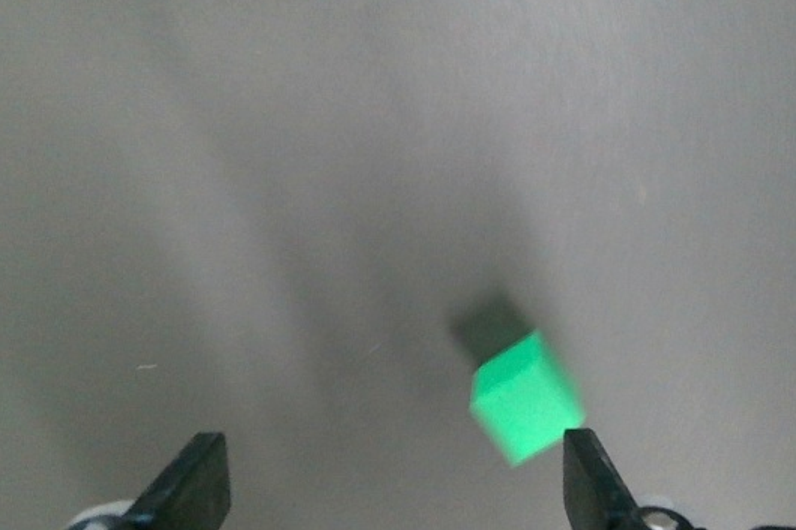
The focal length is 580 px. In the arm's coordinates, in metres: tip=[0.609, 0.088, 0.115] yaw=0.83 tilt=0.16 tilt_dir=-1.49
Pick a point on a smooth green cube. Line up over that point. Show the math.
Smooth green cube: at (524, 404)
Spot straight below the gripper: (440, 326)
Gap right in the picture ~ 0.041 m
Gap up in the picture ~ -0.027 m
Picture right, in the arm's axes = (cos(yaw), sin(yaw)) = (cos(0.83), sin(0.83)) = (0.675, 0.738)
Picture up, in the arm's axes = (-sin(yaw), cos(yaw)) = (-0.738, 0.675)
Move = gap right * picture right + gap up * picture up = 0.041 * (0.675, 0.738) + (-0.027) * (-0.738, 0.675) = (0.048, 0.012) m
Goal = tip + move = (0.609, 0.088) + (0.048, 0.012) = (0.657, 0.100) m
Distance to move = sqrt(0.048**2 + 0.012**2) = 0.049 m
Lined up to begin with (within 0.02 m)? 0.049 >= 0.02, so no
